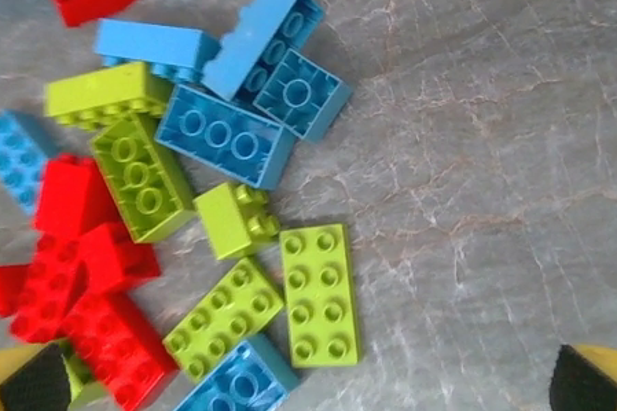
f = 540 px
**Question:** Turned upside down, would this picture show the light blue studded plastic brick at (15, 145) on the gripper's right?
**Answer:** yes

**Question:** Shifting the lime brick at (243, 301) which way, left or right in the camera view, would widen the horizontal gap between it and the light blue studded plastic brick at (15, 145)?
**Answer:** right

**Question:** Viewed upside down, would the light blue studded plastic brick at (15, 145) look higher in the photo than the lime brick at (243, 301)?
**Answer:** no

